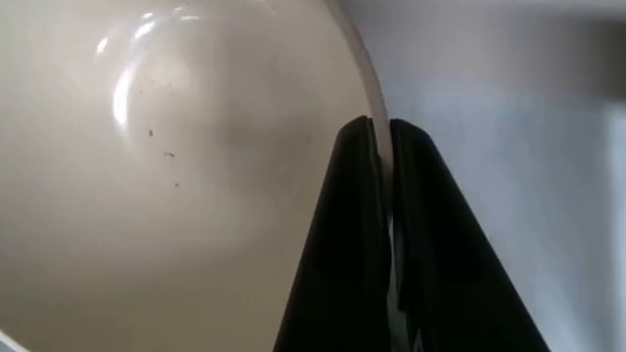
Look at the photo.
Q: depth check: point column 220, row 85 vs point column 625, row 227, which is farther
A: Point column 625, row 227.
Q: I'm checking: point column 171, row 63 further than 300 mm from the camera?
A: No.
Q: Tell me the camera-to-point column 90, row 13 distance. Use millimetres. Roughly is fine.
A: 173 mm.
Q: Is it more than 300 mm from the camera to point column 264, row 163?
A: No.
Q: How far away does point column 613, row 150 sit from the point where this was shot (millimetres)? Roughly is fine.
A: 598 mm.
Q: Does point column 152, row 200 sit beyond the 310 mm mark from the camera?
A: No.
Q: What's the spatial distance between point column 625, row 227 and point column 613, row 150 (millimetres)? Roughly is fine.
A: 102 mm.
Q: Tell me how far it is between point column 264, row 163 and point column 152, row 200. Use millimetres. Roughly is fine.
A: 49 mm.
